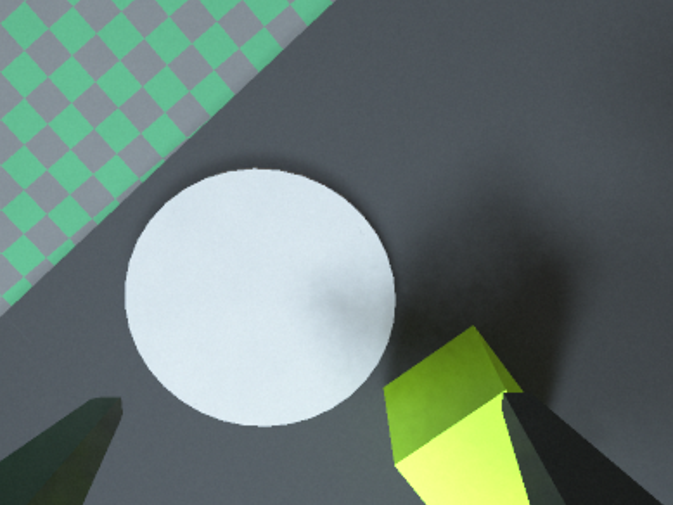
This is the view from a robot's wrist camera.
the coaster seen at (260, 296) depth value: 29.0 cm
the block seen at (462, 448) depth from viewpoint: 24.6 cm
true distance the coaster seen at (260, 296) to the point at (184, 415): 5.7 cm
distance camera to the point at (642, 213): 28.7 cm
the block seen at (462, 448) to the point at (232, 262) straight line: 10.2 cm
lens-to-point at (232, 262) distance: 28.7 cm
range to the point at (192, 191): 28.0 cm
